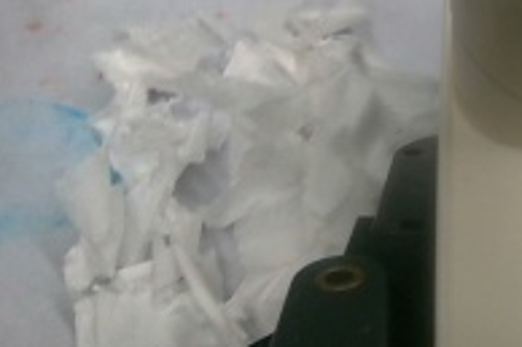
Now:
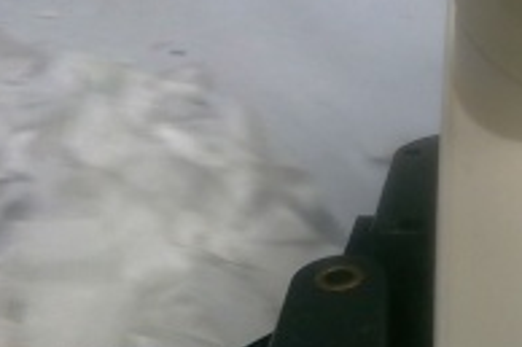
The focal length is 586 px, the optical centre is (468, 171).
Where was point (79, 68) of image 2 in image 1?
[271, 8]
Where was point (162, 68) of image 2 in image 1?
[335, 4]
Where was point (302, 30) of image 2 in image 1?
out of view
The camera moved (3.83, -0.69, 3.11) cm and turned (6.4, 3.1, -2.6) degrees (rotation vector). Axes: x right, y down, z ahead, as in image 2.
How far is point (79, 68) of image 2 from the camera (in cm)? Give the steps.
Same point in image 1: (271, 8)
Lens distortion: small
With the camera's turn undone = (271, 8) rotated by (-6.4, -3.1, 2.6) degrees = (247, 65)
Shift in x = 247 - 79 = 168 px
Pixels from centre = 247 - 468 = -221 px
Depth = (focal length · move right - pixels from centre · move ahead) / shift = (586 · 3.83 - (-221) · 3.11) / 168 = (2244.38 - (-687.31)) / 168 = 2931.69 / 168 = 17.5 cm
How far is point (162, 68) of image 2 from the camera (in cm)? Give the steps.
Same point in image 1: (335, 4)
Lens distortion: small
With the camera's turn undone = (335, 4) rotated by (-6.4, -3.1, 2.6) degrees = (311, 65)
Shift in x = 311 - 162 = 149 px
Pixels from centre = 311 - 468 = -157 px
Depth = (focal length · move right - pixels from centre · move ahead) / shift = (586 · 3.83 - (-157) · 3.11) / 149 = (2244.38 - (-488.27)) / 149 = 2732.65 / 149 = 18.3 cm
